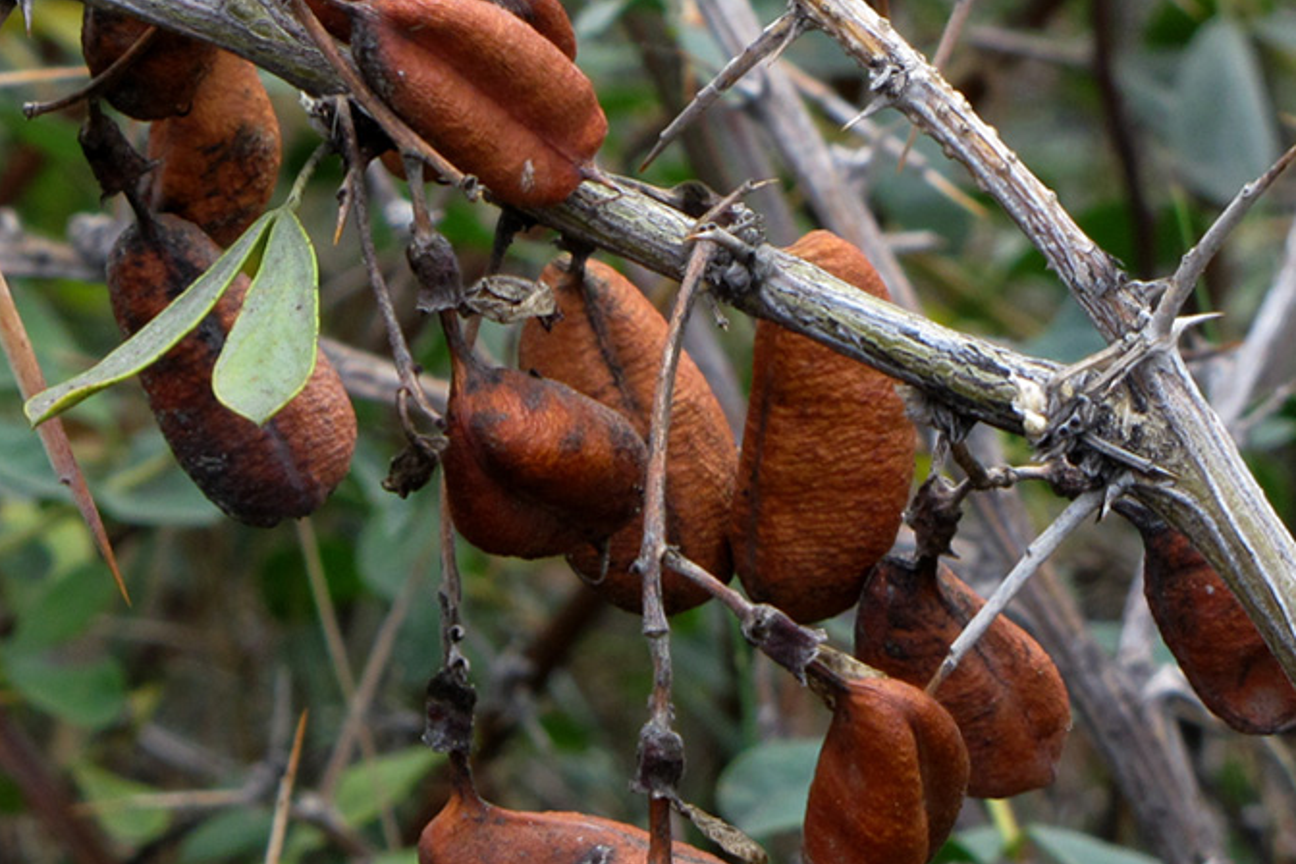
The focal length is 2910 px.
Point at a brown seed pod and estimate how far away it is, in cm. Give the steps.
Pixel: (820, 458)
Edge pixels: (809, 620), (832, 234)
Apparent size = sqrt((832 - 809)**2 + (620 - 234)**2) = 387 px
Actual size ~ 2.3 cm
Distance = focal length * actual size / apparent size = 2910 * 2.3 / 387 = 17.3 cm
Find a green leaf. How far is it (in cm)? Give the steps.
Pixel: (153, 332)
Edge pixels: (29, 423), (274, 213)
Apparent size = sqrt((274 - 29)**2 + (423 - 213)**2) = 323 px
Actual size ~ 1.9 cm
Distance = focal length * actual size / apparent size = 2910 * 1.9 / 323 = 17.1 cm
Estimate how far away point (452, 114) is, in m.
0.17
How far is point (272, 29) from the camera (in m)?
0.18
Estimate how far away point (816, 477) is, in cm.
17.4
